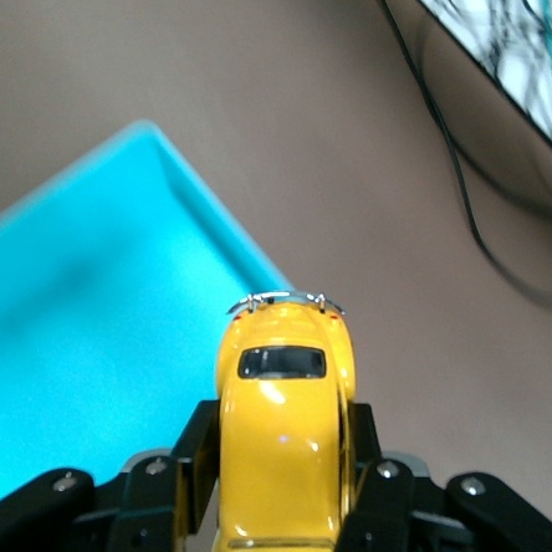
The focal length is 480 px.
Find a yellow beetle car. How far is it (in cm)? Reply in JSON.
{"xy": [285, 434], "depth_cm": 12.5}
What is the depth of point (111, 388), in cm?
42.0
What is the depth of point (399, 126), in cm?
49.2
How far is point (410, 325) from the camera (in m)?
0.445
